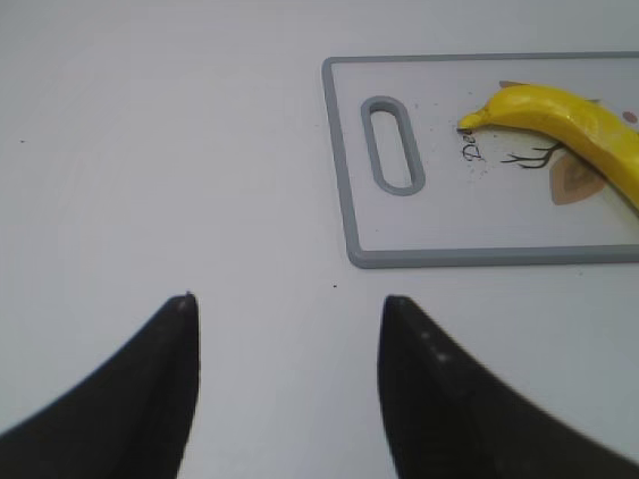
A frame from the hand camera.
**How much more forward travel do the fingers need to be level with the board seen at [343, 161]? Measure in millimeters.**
Roughly 328 mm

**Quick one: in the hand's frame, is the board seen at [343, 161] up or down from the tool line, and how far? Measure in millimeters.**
63 mm down

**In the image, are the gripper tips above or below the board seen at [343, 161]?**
Below

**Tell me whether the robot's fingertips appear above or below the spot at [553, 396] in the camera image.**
Above

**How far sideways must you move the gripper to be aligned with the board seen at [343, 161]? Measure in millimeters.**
48 mm right

